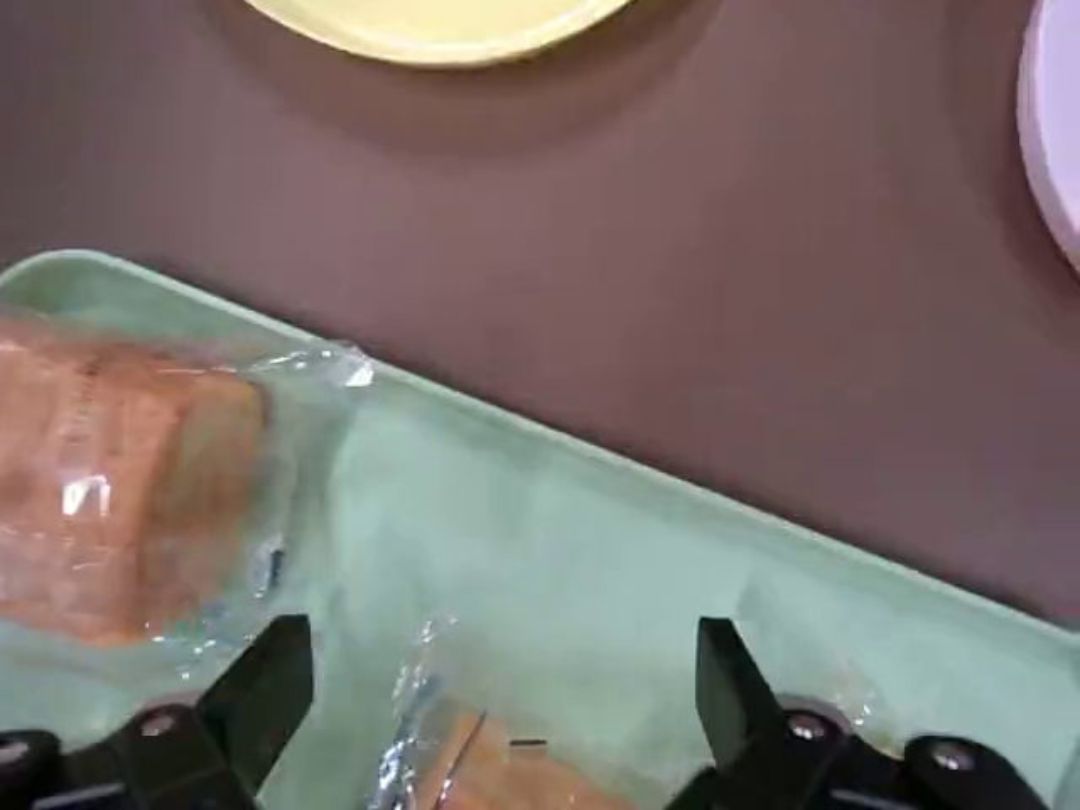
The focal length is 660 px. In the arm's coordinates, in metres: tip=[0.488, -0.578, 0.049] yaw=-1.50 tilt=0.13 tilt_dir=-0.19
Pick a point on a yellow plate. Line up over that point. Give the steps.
Yellow plate: at (410, 32)
Going straight down, the gripper lands at: (514, 575)
Error right in the picture: about -0.029 m
Error up in the picture: about 0.165 m
Picture right, in the arm's axes = (cos(yaw), sin(yaw)) = (cos(-1.50), sin(-1.50)) = (0.071, -0.997)
Picture up, in the arm's axes = (-sin(yaw), cos(yaw)) = (0.997, 0.071)
Move = error right * picture right + error up * picture up = -0.029 * (0.071, -0.997) + 0.165 * (0.997, 0.071) = (0.162, 0.041) m
New position = tip + move = (0.488, -0.578) + (0.162, 0.041) = (0.650, -0.537) m
Length of the move = sqrt(0.162^2 + 0.041^2) = 0.167 m
Already lined up (within 0.02 m)? 0.167 >= 0.02, so no
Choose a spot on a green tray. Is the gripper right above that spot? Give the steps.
Green tray: at (576, 561)
Going straight down, the gripper lands at: (514, 575)
Error right in the picture: about 0.020 m
Error up in the picture: about 0.004 m
Picture right, in the arm's axes = (cos(yaw), sin(yaw)) = (cos(-1.50), sin(-1.50)) = (0.071, -0.997)
Picture up, in the arm's axes = (-sin(yaw), cos(yaw)) = (0.997, 0.071)
Move = error right * picture right + error up * picture up = 0.020 * (0.071, -0.997) + 0.004 * (0.997, 0.071) = (0.005, -0.020) m
New position = tip + move = (0.488, -0.578) + (0.005, -0.020) = (0.493, -0.598) m
Length of the move = sqrt(0.005^2 + (-0.020)^2) = 0.021 m
Lined up (within 0.02 m)? 0.021 >= 0.02, so no
